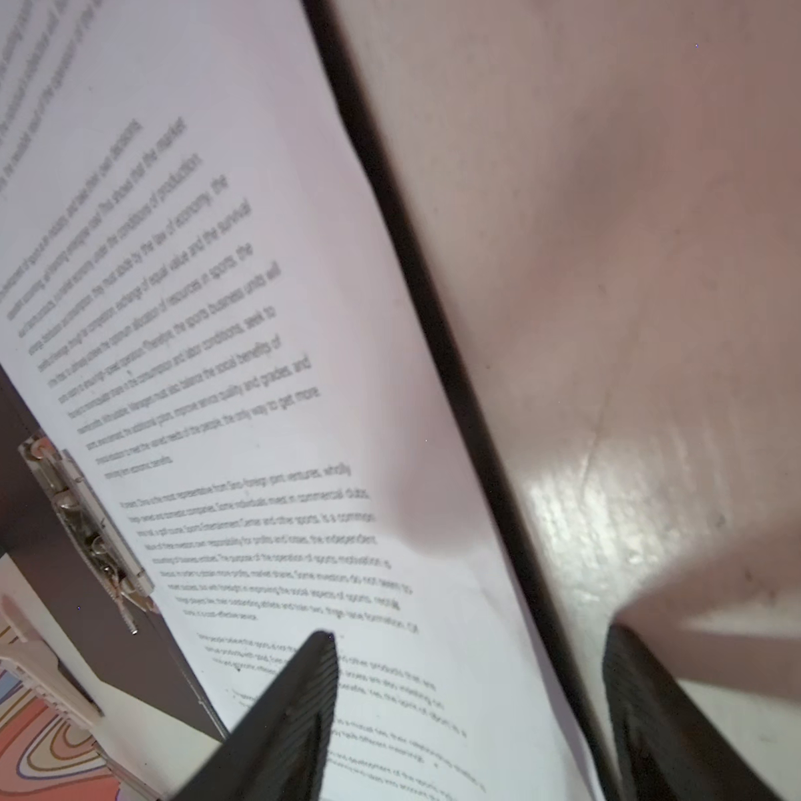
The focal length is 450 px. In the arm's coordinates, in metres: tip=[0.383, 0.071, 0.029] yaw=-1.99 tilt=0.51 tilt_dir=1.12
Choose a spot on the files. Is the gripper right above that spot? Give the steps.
Files: pixel (236, 278)
Where the gripper would land: (492, 602)
Offset right in the picture ≈ -0.061 m
Offset up in the picture ≈ 0.066 m
Picture right, in the arm's axes = (cos(yaw), sin(yaw)) = (cos(-1.99), sin(-1.99)) = (-0.407, -0.913)
Picture up, in the arm's axes = (-sin(yaw), cos(yaw)) = (0.913, -0.407)
Move = offset right × picture right + offset up × picture up = -0.061 × (-0.407, -0.913) + 0.066 × (0.913, -0.407) = (0.085, 0.029) m
Goal = tip + move = (0.383, 0.071) + (0.085, 0.029) = (0.468, 0.100) m
Length of the move = √(0.085² + 0.029²) = 0.090 m
Lined up (within 0.02 m)? 0.090 ≥ 0.02, so no
